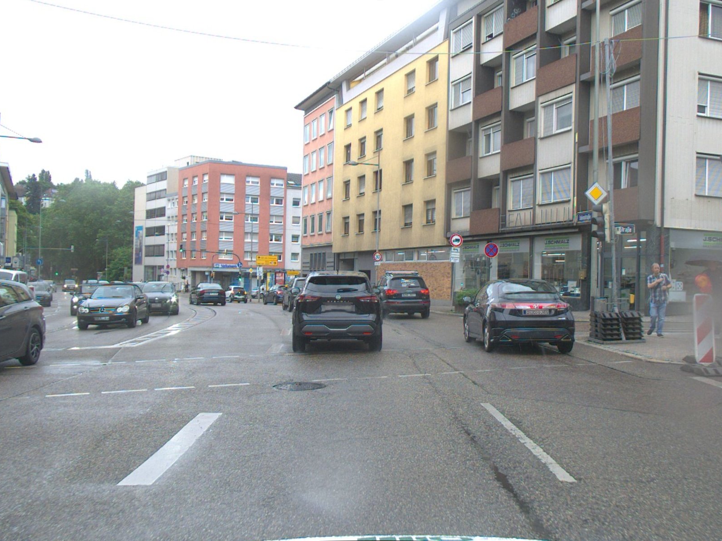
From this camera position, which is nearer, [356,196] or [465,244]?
[465,244]

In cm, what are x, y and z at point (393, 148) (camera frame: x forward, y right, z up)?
(4952, 219, 793)

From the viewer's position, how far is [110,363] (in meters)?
13.1

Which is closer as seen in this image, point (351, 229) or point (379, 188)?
point (379, 188)

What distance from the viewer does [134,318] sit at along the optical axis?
77.5 ft

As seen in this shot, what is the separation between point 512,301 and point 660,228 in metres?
15.4

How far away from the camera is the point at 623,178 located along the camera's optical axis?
2903cm

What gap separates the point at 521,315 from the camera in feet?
45.7

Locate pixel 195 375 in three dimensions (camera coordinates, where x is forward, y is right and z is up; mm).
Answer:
(11142, -2516, -1528)

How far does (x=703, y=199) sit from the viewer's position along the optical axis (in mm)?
27808

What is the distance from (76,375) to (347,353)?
501 centimetres

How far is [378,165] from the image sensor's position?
171 ft

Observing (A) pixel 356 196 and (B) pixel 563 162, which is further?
(A) pixel 356 196

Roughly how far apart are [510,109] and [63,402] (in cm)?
3068

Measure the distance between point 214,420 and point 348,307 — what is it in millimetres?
6432

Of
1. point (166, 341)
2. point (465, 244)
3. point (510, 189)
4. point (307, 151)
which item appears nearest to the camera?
point (166, 341)

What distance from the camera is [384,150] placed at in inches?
2008

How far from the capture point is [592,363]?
12631mm

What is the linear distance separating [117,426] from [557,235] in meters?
27.9

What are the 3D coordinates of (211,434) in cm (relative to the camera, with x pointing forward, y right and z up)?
(710, -144, -152)

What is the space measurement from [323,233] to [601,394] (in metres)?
55.9

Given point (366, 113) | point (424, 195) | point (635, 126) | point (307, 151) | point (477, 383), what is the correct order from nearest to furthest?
1. point (477, 383)
2. point (635, 126)
3. point (424, 195)
4. point (366, 113)
5. point (307, 151)

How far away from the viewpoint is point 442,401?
888 cm
